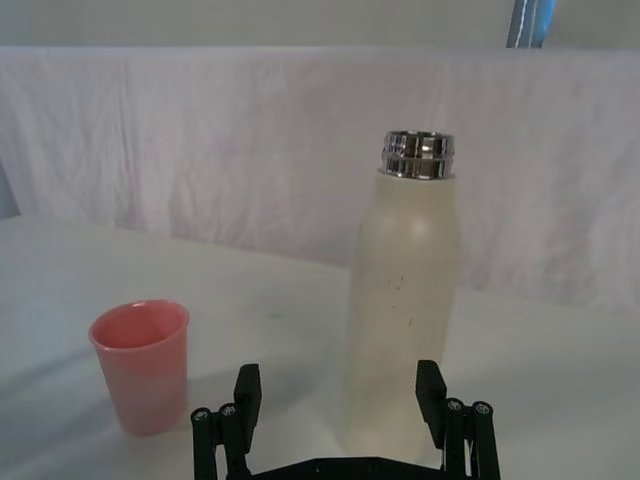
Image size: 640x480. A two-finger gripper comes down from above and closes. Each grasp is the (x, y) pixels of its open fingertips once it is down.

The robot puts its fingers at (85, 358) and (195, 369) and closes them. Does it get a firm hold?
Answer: Yes

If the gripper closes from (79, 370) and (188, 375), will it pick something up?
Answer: Yes

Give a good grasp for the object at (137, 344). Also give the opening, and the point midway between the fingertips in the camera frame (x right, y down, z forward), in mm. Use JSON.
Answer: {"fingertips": [[79, 371], [206, 340]], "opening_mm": 90, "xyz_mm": [-134, 83, 298]}

